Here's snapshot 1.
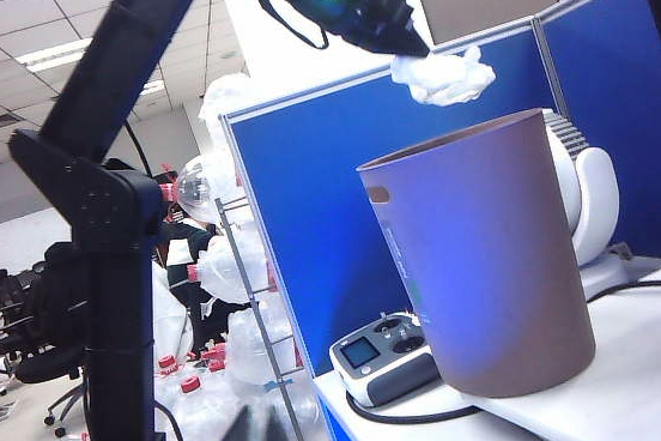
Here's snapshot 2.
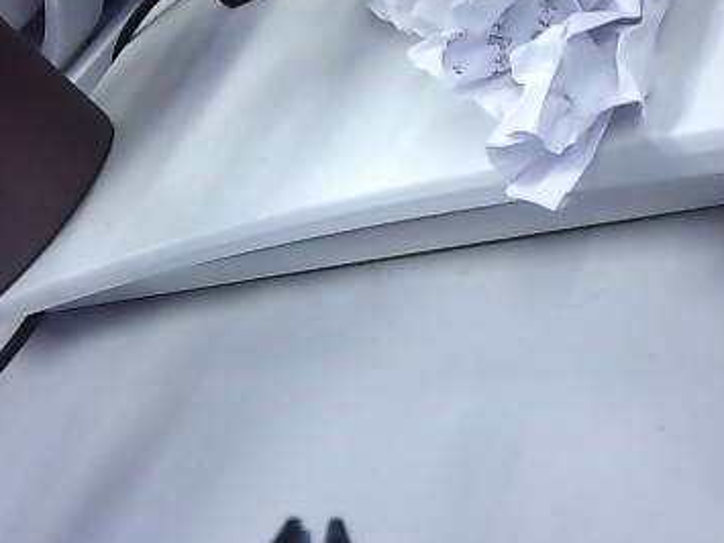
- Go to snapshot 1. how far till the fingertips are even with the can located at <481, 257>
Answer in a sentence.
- Depth-wise, along the approach, the can located at <481, 257> lies in front of the fingers by 13.7 inches.
